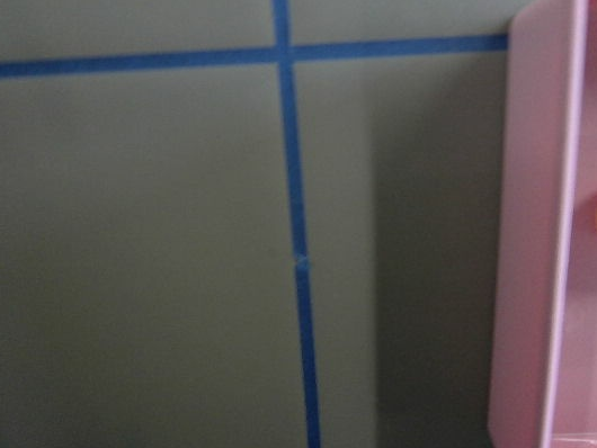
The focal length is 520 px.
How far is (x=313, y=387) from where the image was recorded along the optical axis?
380mm

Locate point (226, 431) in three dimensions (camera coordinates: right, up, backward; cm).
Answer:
(-5.3, -15.6, -39.1)

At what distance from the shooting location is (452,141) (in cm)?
33.2

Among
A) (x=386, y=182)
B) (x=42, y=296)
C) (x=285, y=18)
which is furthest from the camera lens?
(x=42, y=296)

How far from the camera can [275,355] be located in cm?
37.4

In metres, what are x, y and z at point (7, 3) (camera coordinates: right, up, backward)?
(-0.172, 0.131, -0.318)

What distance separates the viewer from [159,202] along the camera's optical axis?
347 millimetres

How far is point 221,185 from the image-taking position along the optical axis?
0.343m

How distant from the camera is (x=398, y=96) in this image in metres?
0.326

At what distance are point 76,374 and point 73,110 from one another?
186 millimetres

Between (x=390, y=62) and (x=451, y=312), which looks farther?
(x=451, y=312)

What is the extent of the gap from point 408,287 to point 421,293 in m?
0.011

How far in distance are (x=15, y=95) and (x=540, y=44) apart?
305mm

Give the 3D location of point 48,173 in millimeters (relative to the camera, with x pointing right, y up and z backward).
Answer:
(-160, 32, -343)

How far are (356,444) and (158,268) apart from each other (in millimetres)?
197

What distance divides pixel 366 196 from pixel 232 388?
171 mm

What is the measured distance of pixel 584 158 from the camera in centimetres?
32.8

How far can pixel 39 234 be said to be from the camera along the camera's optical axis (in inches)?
13.93

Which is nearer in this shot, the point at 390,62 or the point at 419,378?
the point at 390,62

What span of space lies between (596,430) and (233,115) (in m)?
0.347

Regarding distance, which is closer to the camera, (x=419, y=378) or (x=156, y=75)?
(x=156, y=75)

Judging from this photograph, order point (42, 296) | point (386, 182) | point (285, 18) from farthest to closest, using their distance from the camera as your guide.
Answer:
1. point (42, 296)
2. point (386, 182)
3. point (285, 18)

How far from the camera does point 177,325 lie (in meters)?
0.369
